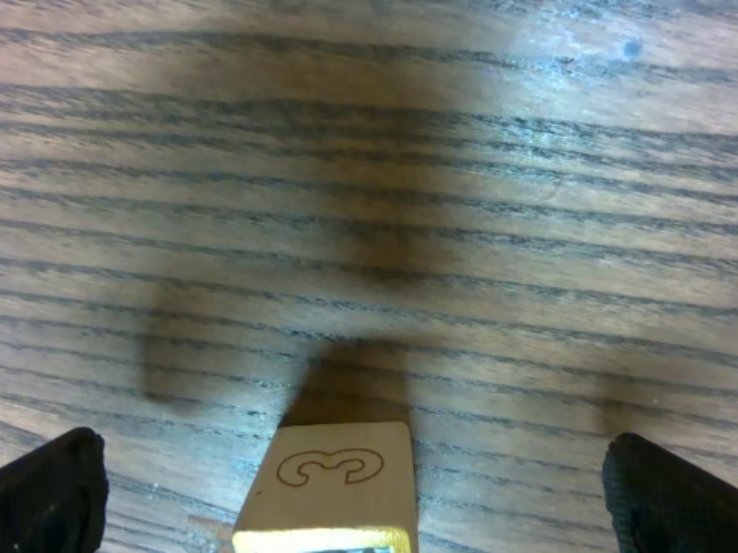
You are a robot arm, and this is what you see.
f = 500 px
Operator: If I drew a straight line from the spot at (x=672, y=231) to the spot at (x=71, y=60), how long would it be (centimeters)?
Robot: 11.6 centimeters
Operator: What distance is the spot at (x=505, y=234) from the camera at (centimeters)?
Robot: 9.5 centimeters
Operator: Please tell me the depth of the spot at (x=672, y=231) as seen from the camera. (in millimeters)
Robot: 92 millimeters
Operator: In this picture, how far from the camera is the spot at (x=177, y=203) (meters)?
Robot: 0.098 meters
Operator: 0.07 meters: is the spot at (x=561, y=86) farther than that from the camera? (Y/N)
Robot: Y
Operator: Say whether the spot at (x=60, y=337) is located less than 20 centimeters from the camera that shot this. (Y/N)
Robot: Y
